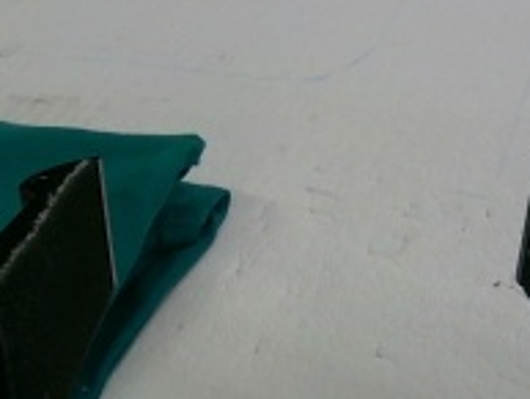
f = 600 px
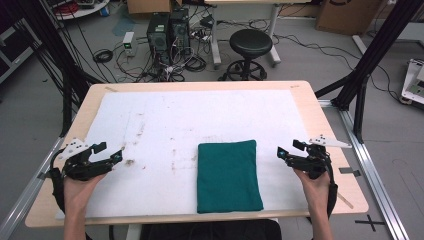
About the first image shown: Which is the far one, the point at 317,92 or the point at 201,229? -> the point at 317,92
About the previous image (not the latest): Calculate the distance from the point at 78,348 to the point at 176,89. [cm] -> 21.9 centimetres
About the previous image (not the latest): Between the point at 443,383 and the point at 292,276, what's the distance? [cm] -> 6.1 centimetres
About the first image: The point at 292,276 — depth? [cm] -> 20.3 centimetres
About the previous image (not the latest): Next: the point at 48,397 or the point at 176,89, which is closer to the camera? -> the point at 48,397
